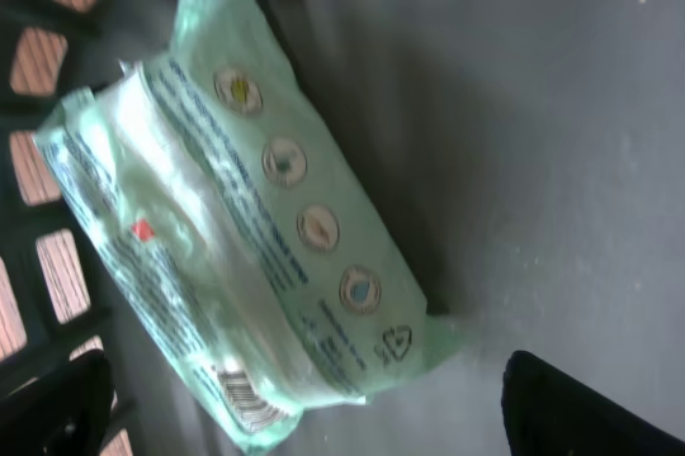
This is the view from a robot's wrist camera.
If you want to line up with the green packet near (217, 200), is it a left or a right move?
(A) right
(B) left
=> (B)
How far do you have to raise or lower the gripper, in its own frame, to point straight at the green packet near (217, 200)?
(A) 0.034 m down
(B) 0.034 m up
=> (B)
